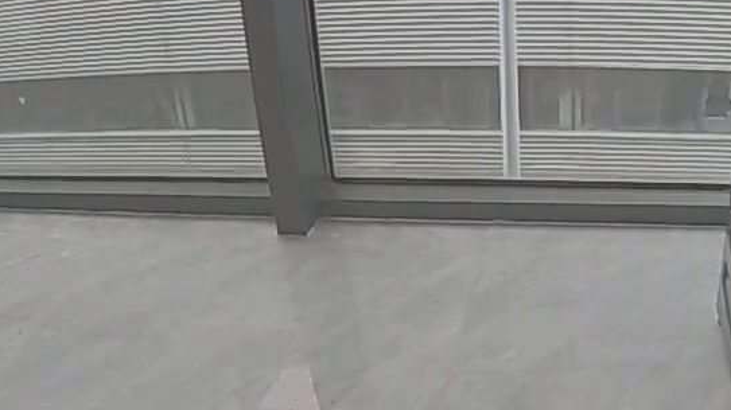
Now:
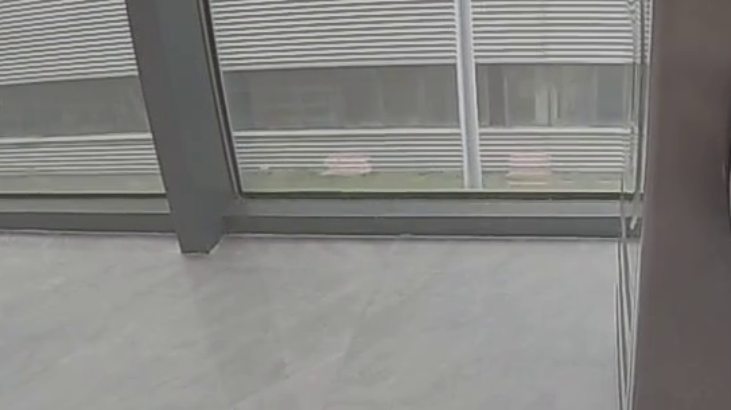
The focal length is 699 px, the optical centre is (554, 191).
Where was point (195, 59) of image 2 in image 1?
[301, 49]
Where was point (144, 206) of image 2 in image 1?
[240, 189]
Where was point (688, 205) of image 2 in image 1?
out of view
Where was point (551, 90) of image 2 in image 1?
[643, 85]
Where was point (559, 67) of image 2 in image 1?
[652, 64]
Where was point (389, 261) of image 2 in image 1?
[488, 244]
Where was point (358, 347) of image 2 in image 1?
[473, 323]
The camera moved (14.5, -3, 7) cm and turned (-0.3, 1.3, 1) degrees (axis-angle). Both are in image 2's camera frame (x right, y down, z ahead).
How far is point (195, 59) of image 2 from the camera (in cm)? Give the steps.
Match in image 1: (301, 49)
Lens distortion: too large to triangulate
Depth ≈ 120.3 cm
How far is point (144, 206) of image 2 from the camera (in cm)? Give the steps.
Match in image 1: (240, 189)
Lens distortion: too large to triangulate
Depth ≈ 135.2 cm
